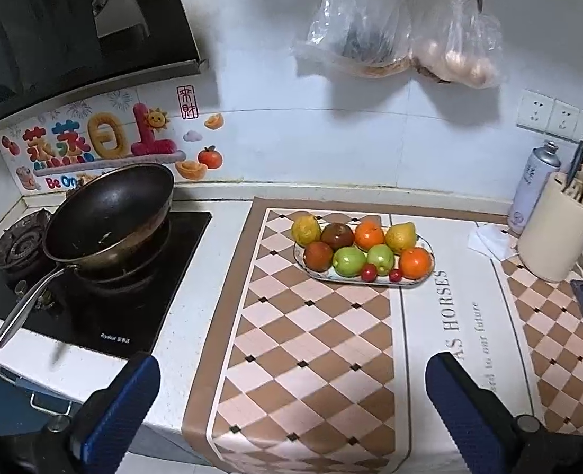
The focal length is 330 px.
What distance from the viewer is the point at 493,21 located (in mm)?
384

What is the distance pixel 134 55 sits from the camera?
501mm

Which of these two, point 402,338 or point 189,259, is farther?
point 189,259

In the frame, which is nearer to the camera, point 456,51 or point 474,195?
point 456,51

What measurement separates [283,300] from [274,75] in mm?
442

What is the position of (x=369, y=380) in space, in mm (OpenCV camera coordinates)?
(120, 216, 448)

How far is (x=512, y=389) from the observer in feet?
1.307

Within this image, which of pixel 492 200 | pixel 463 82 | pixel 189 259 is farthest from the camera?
pixel 492 200

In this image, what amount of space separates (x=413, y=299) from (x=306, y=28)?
1.791 feet

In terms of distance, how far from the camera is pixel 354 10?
1.310 feet

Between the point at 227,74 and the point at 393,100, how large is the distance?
0.344 m

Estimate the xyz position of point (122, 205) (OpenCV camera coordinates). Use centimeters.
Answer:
(-39.5, -7.8, 68.7)

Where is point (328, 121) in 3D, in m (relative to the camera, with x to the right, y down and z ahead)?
(0.078, -0.246, 0.659)

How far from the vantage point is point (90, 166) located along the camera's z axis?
2.613ft

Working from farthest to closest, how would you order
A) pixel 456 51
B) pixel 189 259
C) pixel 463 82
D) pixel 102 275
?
pixel 189 259
pixel 102 275
pixel 463 82
pixel 456 51

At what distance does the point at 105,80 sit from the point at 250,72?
301 mm

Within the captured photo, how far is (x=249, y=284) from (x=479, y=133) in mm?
595

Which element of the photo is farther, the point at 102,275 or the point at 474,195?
the point at 474,195

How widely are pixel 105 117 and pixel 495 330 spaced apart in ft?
3.241

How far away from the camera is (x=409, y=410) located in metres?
0.405

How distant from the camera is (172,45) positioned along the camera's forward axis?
48.6 centimetres

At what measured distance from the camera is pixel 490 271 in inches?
23.32

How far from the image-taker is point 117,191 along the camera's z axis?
68.7 cm
